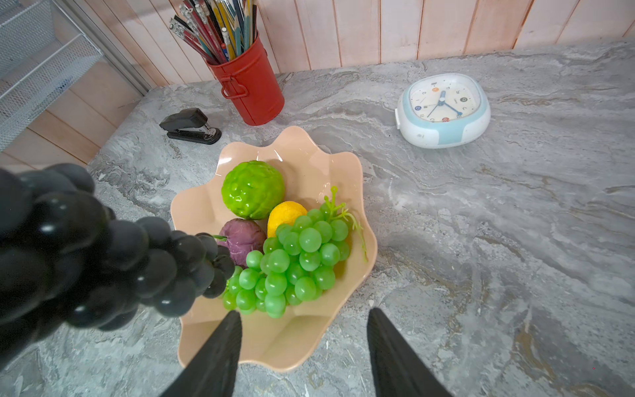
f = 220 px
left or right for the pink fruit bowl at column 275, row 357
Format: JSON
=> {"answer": "left"}
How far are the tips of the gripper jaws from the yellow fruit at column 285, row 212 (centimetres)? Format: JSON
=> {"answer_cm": 15.1}
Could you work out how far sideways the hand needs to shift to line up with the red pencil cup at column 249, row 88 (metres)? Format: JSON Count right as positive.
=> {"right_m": -0.084}
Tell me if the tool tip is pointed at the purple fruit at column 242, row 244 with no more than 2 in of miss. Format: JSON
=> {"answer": false}
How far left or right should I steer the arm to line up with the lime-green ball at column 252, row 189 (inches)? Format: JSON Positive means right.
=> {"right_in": -2.1}
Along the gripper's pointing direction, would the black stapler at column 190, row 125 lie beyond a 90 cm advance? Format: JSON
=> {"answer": false}
